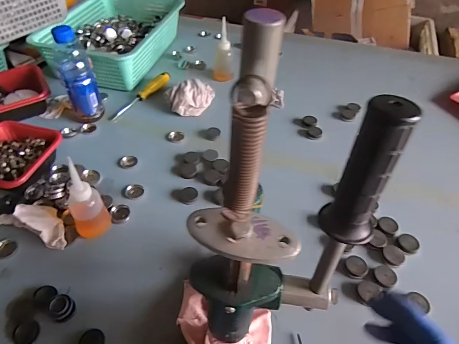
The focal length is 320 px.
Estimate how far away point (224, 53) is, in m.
0.805
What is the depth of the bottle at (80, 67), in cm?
67.1
